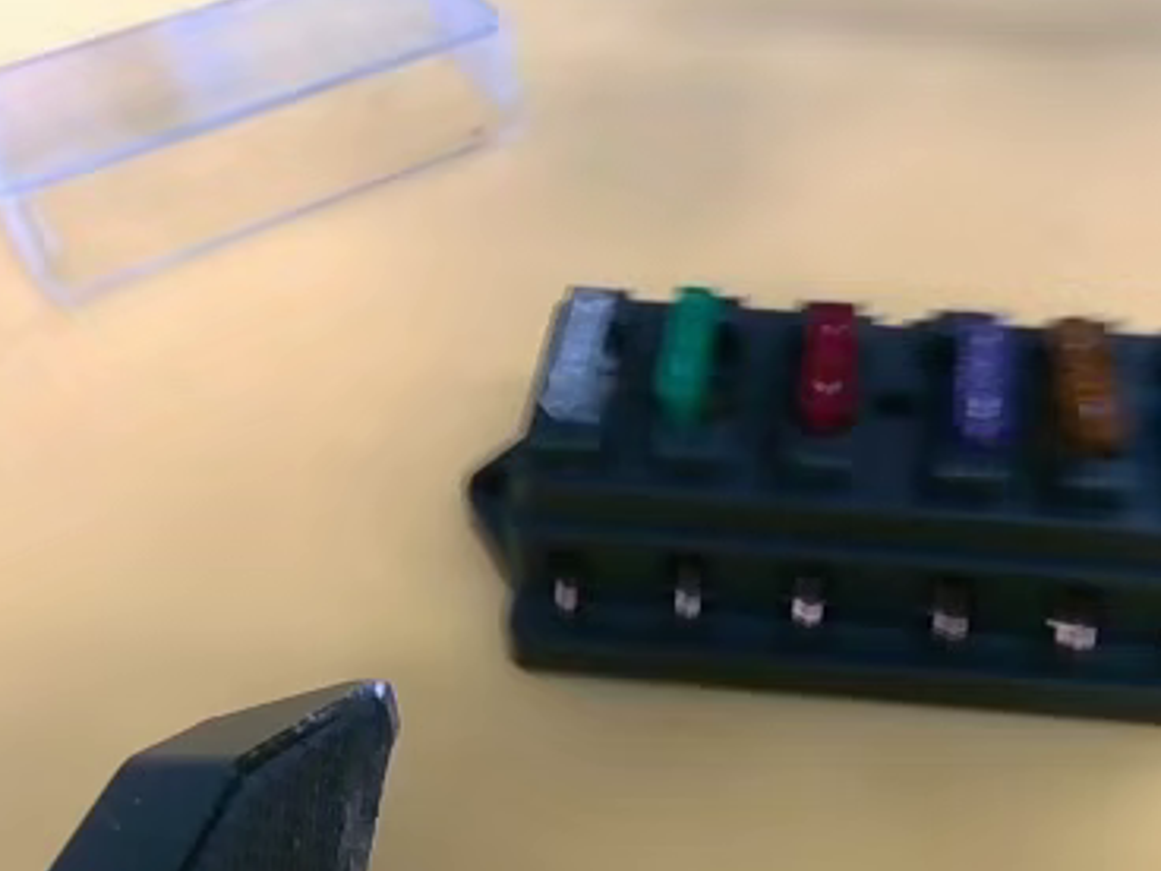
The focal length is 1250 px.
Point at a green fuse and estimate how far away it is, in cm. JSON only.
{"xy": [683, 377], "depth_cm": 15.2}
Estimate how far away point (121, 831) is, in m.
0.07
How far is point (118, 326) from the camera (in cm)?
20.4
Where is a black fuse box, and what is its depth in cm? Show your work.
Pixel: (970, 509)
Endpoints: (867, 691), (896, 326)
Size in pixels = √((896 − 867)² + (691 − 326)²) = 366 px
Real size ≈ 4.7 cm
Depth = focal length × real size / size in pixels = 1250 × 4.7 / 366 = 16.1 cm
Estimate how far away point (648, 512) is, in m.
0.15
